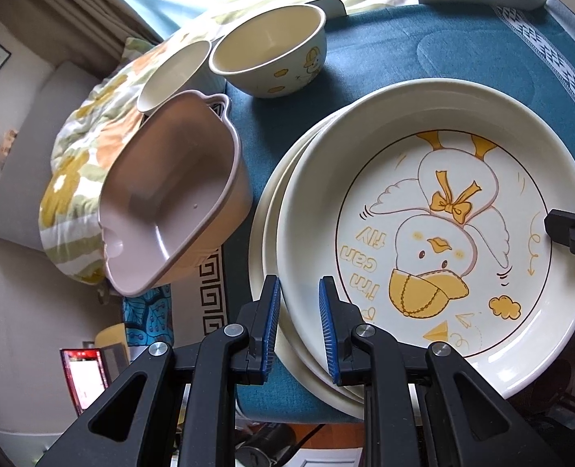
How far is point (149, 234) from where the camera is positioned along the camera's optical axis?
0.709 ft

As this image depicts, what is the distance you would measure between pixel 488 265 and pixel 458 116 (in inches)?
3.43

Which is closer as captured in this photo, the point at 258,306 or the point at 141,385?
the point at 141,385

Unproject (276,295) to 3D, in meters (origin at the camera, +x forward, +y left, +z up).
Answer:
(0.103, 0.005, -0.026)

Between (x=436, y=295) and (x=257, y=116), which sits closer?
(x=436, y=295)

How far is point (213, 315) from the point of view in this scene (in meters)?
0.185

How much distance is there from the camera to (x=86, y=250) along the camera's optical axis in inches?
25.25

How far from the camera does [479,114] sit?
99 millimetres

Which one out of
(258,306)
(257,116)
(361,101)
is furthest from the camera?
(257,116)

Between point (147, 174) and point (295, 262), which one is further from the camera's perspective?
point (147, 174)

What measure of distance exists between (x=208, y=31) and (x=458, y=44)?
0.882 meters

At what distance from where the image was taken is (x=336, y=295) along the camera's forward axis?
0.098 meters

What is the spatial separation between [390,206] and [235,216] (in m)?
0.095

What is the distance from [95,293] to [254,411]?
122.4cm

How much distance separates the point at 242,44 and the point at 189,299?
25.3 centimetres

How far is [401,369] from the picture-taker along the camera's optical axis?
57 millimetres

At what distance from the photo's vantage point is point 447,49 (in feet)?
0.537

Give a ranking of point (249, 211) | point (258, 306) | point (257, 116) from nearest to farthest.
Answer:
1. point (258, 306)
2. point (249, 211)
3. point (257, 116)

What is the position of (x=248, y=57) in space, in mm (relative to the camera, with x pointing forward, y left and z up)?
(211, 43, 181)

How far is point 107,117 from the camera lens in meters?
0.709

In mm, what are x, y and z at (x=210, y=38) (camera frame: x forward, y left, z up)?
(660, 286, 689)

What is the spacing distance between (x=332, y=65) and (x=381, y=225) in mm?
181

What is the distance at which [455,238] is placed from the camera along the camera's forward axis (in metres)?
0.113
